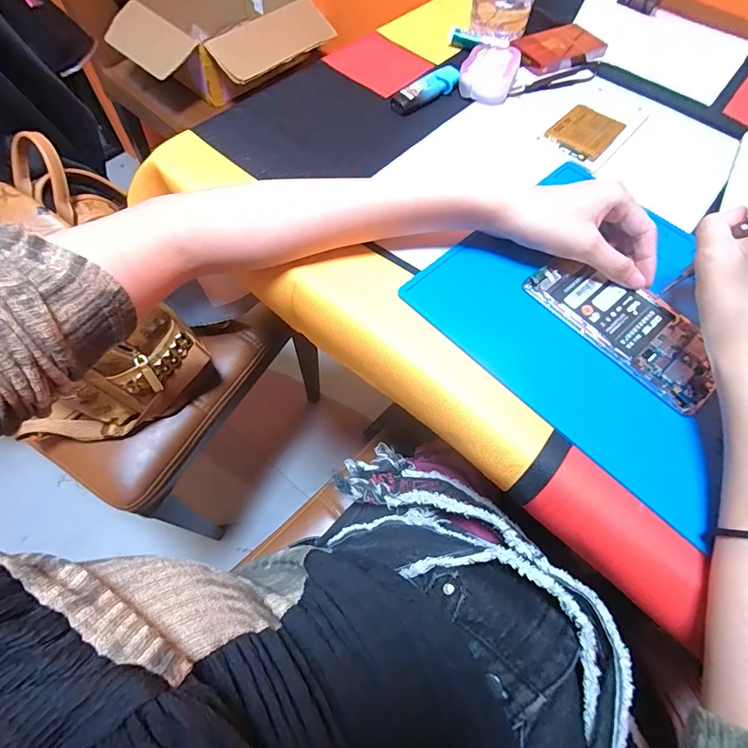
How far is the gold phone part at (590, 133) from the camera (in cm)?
41.4
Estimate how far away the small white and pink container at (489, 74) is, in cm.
43.2
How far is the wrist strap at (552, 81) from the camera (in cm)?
45.3
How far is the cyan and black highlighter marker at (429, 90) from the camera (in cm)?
43.1
